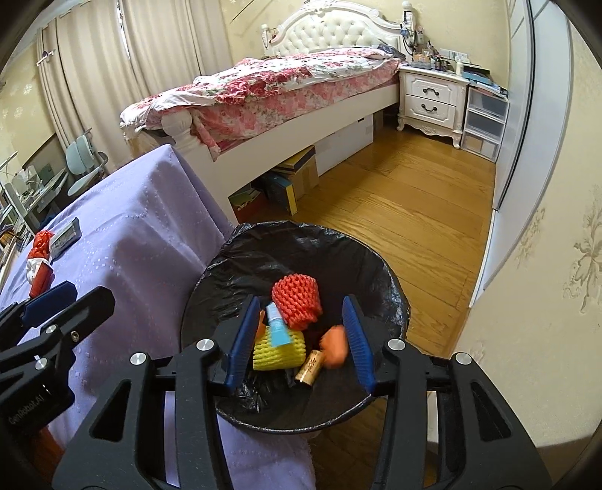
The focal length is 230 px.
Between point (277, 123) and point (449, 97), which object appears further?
point (449, 97)

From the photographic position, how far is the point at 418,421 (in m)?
0.041

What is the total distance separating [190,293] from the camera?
0.977ft

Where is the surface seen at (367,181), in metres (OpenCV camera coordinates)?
(0.349, -0.329, 1.179)

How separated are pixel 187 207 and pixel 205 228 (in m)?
0.061

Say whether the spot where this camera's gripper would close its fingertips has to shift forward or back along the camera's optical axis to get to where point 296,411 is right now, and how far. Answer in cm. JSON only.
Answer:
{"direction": "forward", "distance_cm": 6.5}

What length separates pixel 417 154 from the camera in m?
1.332

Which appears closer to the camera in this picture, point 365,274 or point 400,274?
point 365,274

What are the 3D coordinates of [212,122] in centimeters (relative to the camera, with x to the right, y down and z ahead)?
(-27.5, -37.1, 60.8)

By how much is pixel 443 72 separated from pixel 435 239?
1.322 meters

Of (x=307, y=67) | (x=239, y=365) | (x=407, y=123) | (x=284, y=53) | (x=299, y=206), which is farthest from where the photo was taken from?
(x=284, y=53)

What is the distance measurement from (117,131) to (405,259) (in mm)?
3069

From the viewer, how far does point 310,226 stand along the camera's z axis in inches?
12.95

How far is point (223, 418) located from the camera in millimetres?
173

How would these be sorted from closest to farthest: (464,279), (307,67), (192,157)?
1. (192,157)
2. (464,279)
3. (307,67)

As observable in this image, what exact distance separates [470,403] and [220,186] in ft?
2.590

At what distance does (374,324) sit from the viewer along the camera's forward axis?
0.089 m

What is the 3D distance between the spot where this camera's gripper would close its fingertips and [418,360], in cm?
7.5

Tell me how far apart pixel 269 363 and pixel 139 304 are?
0.544 ft

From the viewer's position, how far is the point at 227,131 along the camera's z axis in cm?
66.9

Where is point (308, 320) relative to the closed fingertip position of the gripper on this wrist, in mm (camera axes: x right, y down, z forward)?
(7, 59, 148)

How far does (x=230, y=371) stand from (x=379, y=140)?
1.743 meters

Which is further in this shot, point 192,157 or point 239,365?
point 192,157

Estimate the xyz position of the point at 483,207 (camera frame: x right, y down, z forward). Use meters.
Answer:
(0.950, -0.190, 0.934)

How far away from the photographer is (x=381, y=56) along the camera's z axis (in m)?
1.107

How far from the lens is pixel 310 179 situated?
1.128 m

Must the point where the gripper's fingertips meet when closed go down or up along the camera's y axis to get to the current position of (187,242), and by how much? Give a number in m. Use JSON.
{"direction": "up", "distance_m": 0.037}
